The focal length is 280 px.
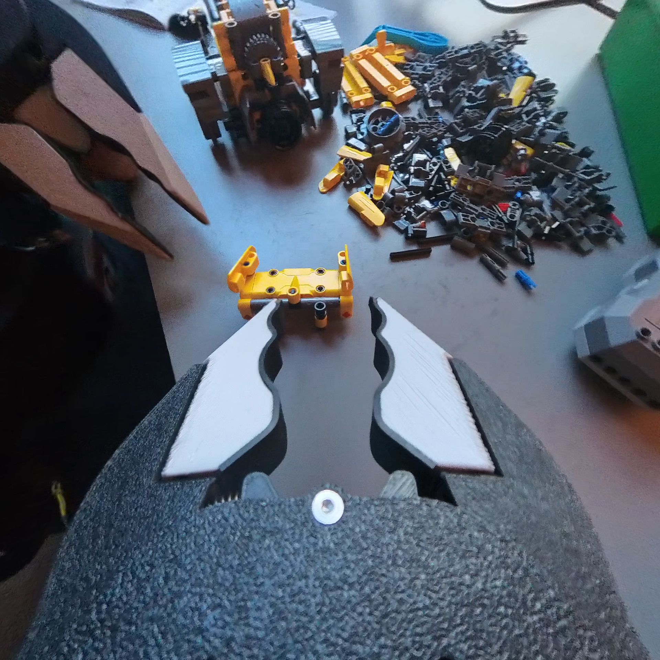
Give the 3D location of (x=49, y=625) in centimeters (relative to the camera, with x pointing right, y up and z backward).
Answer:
(-4.2, -4.4, -4.1)

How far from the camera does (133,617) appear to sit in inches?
1.54

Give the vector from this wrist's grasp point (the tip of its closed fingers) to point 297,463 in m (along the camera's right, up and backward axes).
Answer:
(-0.018, -0.090, -0.005)

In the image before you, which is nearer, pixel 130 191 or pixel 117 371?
pixel 130 191

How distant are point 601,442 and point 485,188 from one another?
186mm

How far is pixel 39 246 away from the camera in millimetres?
220

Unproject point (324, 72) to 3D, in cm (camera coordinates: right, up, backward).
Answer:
(-0.5, 22.0, -23.6)

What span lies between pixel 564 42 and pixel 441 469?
50.3cm

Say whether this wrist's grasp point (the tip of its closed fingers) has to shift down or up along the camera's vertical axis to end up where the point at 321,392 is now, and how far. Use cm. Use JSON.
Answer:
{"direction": "down", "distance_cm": 5.3}

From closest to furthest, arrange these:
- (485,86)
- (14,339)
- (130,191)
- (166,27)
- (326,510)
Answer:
1. (326,510)
2. (14,339)
3. (130,191)
4. (485,86)
5. (166,27)

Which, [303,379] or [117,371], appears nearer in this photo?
[303,379]

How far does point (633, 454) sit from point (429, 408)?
16.8cm

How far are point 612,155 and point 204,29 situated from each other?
414 millimetres

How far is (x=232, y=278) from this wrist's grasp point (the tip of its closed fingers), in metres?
0.07

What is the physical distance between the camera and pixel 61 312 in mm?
239

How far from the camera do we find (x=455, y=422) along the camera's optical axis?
0.07 m

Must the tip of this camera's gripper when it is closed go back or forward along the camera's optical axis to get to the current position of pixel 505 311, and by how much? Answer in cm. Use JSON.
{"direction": "forward", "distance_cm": 3.8}

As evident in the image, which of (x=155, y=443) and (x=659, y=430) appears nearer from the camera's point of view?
(x=155, y=443)

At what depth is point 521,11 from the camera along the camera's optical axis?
34.6cm

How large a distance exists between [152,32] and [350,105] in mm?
296

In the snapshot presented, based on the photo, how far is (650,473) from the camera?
0.15 meters

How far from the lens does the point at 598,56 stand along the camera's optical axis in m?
0.30

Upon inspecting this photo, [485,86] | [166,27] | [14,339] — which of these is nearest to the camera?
[14,339]

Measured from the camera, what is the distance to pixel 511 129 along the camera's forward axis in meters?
0.24

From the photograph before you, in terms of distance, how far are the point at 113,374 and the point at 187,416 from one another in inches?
10.42

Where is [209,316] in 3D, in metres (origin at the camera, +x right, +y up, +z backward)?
(-0.085, 0.010, -0.196)

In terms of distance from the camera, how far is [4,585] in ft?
1.43
